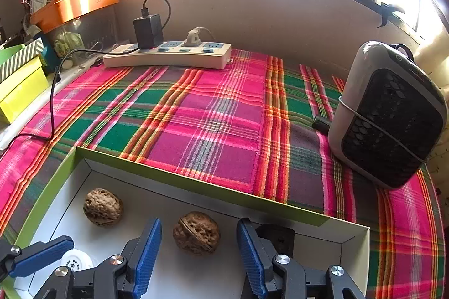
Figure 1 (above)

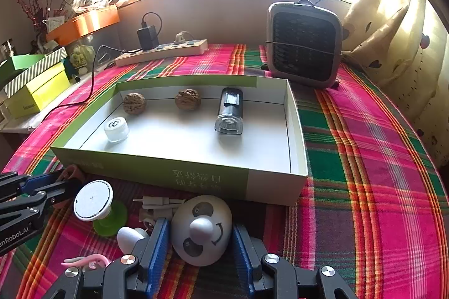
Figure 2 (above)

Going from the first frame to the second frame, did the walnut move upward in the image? Yes.
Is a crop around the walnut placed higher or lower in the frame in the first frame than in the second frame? Lower.
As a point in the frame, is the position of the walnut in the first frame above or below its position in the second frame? Below.
